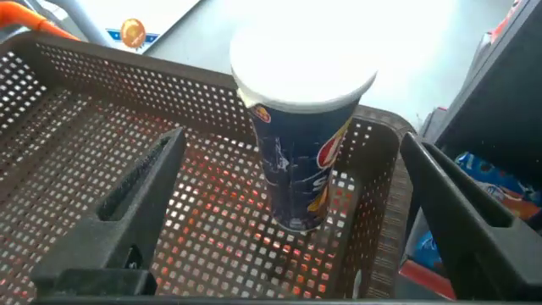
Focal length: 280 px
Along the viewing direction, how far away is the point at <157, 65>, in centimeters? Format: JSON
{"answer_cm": 32.8}
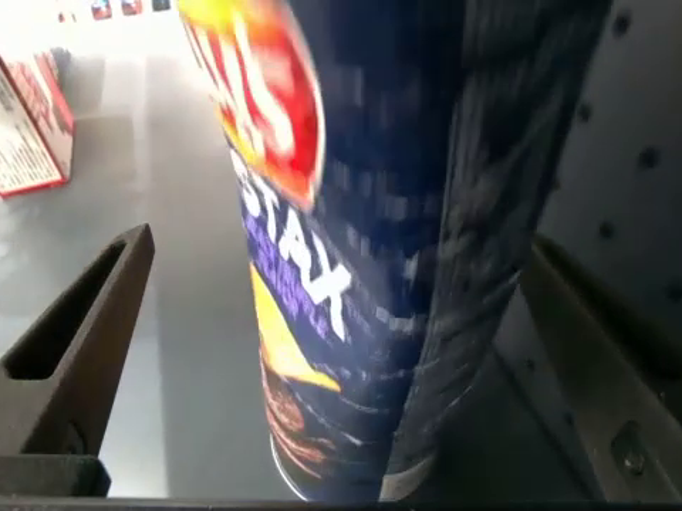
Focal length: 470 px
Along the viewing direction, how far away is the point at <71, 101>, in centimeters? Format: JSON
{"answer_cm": 40.7}
